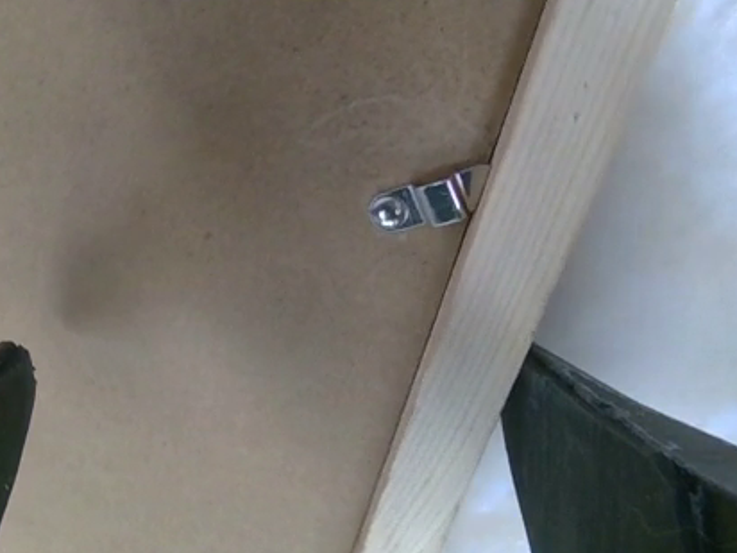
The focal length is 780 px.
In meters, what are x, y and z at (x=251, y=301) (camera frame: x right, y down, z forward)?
(-0.023, 0.005, 0.152)

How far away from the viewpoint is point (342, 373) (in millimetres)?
155

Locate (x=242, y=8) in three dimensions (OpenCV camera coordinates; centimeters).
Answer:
(-2.2, -4.6, 12.9)

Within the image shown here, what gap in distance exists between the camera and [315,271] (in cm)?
14.7

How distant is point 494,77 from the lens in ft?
0.418

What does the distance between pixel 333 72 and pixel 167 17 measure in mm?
31

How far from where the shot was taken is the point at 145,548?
18.6 cm

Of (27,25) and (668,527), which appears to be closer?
(668,527)

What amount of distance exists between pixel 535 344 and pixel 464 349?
1.4 centimetres

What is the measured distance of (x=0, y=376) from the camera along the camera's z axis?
0.126m

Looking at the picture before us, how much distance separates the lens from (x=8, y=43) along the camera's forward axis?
5.40 inches

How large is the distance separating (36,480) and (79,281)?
0.059 metres

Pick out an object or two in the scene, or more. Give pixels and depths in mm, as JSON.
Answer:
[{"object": "moulding", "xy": [523, 228], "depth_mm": 132}]

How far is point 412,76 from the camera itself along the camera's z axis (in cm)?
12.9

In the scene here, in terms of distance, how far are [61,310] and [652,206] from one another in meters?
0.118

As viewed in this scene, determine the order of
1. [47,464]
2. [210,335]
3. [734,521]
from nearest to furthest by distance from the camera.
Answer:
[734,521] < [210,335] < [47,464]

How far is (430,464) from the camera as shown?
15.5cm

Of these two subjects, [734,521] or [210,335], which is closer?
[734,521]
